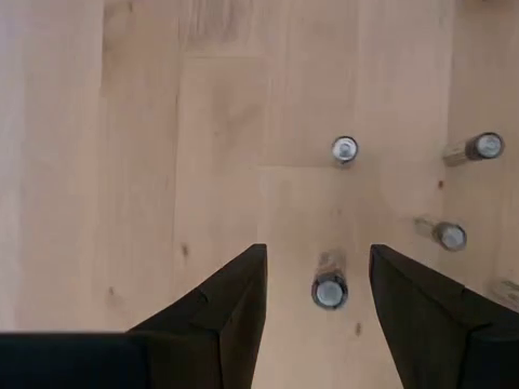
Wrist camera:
To grasp the silvery battery located at (482, 147), the jaws have to slide right.
For the fingertips to be even with the silvery battery located at (482, 147), the arm must advance 3.5 centimeters.
The gripper, to aim squarely at the silvery battery located at (482, 147), must move in the image up.
